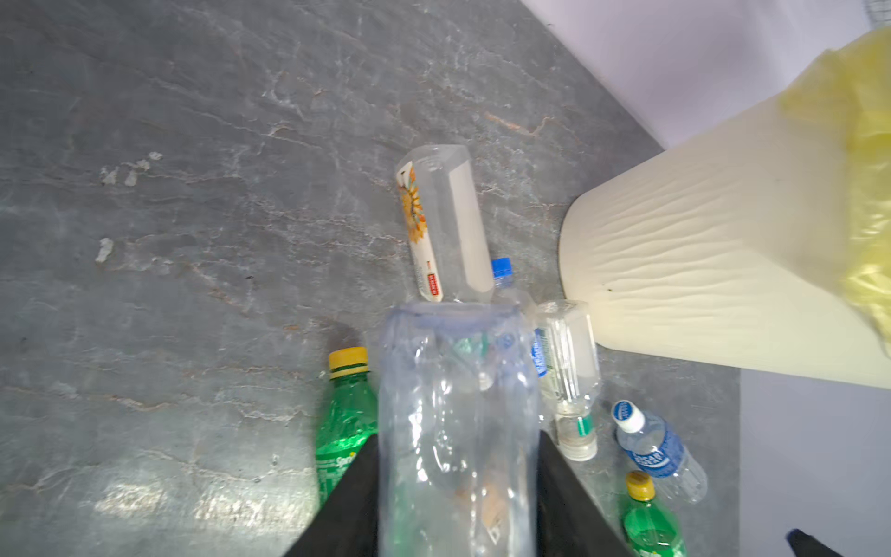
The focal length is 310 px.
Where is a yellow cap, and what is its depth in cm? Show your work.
Location: (348, 362)
Opposite edges: (329, 365), (367, 357)
Apparent size = √((367 - 329)² + (365 - 357)²) = 39 px
Physical size ≈ 2.9 cm
Distance = focal length × physical size / apparent size = 310 × 2.9 / 39 = 23.1 cm
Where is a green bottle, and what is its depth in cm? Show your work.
Location: (651, 525)
Opposite edges: (623, 526), (668, 510)
Apparent size = √((668 - 623)² + (526 - 510)²) = 48 px
Physical size ≈ 5.7 cm
Distance = focal length × physical size / apparent size = 310 × 5.7 / 48 = 36.8 cm
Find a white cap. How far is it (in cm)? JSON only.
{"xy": [629, 418], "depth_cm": 38.2}
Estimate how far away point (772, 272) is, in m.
0.23
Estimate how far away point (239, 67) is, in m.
0.26
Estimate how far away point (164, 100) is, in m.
0.23
